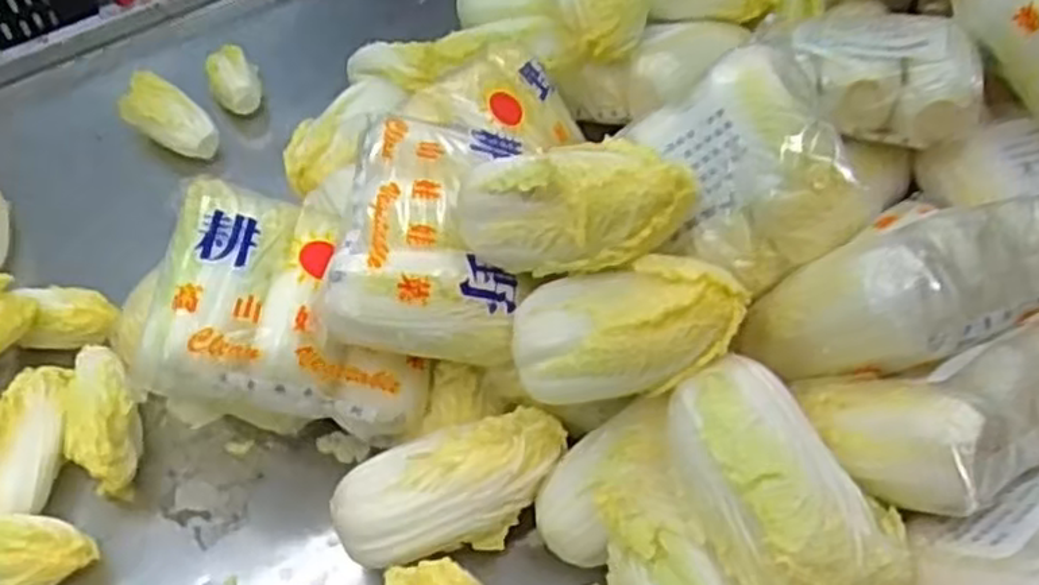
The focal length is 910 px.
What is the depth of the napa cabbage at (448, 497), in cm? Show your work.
Endpoints: (330, 516), (567, 447)
True size ≈ 15.5 cm
Apparent size = √((567 − 330)² + (516 − 447)²) = 247 px
Distance from the camera = focal length × true size / apparent size = 910 × 15.5 / 247 = 57.1 cm
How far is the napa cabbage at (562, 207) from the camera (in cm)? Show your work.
Endpoints: (457, 228), (698, 189)
True size ≈ 14.0 cm
Apparent size = √((698 − 457)² + (228 − 189)²) = 244 px
Distance from the camera = focal length × true size / apparent size = 910 × 14.0 / 244 = 52.2 cm
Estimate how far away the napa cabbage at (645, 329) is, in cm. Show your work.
Endpoints: (513, 362), (750, 296)
True size ≈ 13.8 cm
Apparent size = √((750 − 513)² + (362 − 296)²) = 246 px
Distance from the camera = focal length × true size / apparent size = 910 × 13.8 / 246 = 51.0 cm
